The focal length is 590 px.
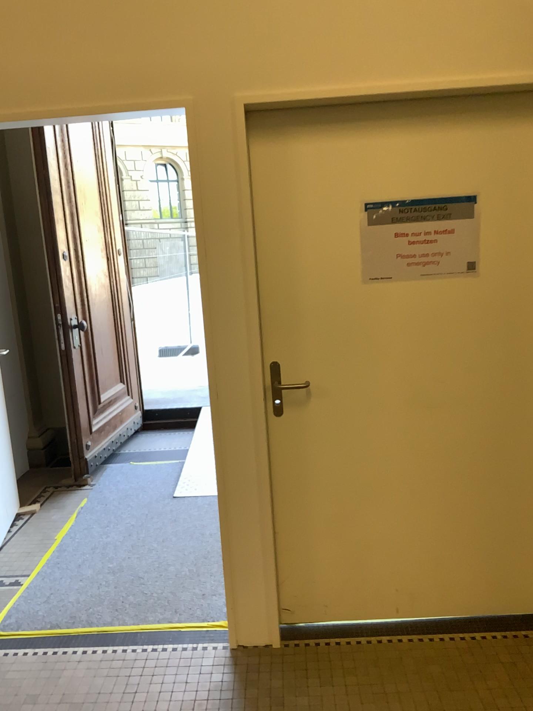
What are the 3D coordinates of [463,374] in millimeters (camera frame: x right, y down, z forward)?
(744, 102, 2227)

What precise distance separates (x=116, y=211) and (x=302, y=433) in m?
2.94

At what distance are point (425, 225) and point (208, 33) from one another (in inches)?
38.5

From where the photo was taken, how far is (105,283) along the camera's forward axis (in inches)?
176

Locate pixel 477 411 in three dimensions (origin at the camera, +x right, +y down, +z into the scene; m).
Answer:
(0.80, 0.24, 2.25)

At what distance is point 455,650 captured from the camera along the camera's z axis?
222 cm

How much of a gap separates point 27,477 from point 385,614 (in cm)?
267

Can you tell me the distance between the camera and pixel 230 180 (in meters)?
2.03

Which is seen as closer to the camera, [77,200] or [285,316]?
[285,316]

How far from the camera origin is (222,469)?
2.18 metres

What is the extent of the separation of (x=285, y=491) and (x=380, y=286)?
87 centimetres

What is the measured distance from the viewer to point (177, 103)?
199 centimetres

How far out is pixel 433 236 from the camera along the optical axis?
214 centimetres

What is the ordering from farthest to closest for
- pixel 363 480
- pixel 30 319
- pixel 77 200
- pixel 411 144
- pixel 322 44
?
pixel 30 319 → pixel 77 200 → pixel 363 480 → pixel 411 144 → pixel 322 44

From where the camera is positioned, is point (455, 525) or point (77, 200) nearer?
point (455, 525)

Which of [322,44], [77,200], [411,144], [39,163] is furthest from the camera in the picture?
[77,200]

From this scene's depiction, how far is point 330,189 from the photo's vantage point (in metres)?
2.12

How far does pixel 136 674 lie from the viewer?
7.17 ft

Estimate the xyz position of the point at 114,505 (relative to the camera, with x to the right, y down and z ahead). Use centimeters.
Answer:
(-92, 96, 362)

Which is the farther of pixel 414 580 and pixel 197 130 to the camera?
pixel 414 580

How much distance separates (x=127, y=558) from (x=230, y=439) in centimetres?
123

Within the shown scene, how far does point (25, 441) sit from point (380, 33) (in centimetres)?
356

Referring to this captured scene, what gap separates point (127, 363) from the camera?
186 inches
